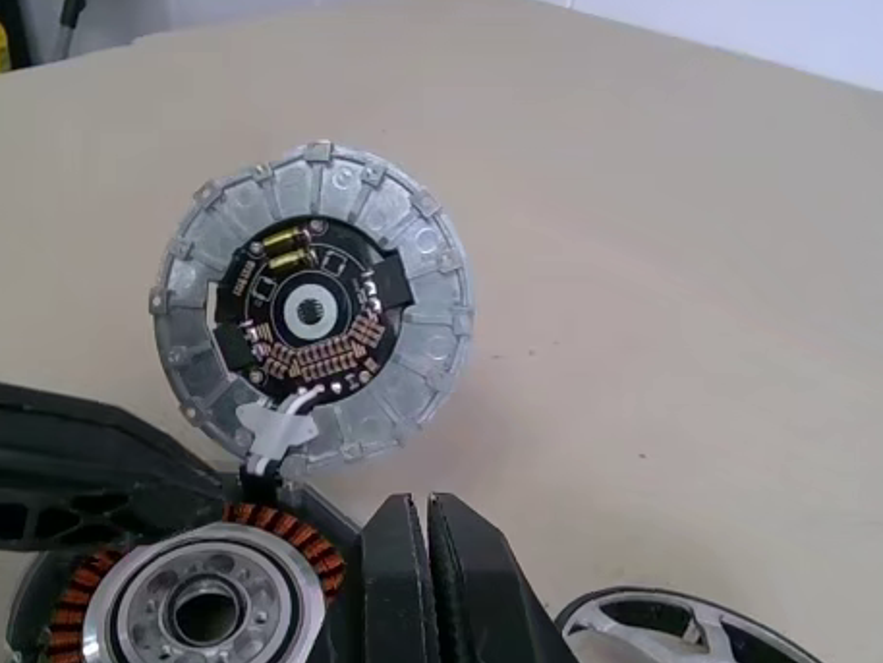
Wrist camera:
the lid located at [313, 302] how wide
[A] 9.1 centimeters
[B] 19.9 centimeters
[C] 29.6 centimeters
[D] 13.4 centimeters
[A]
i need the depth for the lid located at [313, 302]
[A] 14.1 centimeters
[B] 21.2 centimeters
[B]
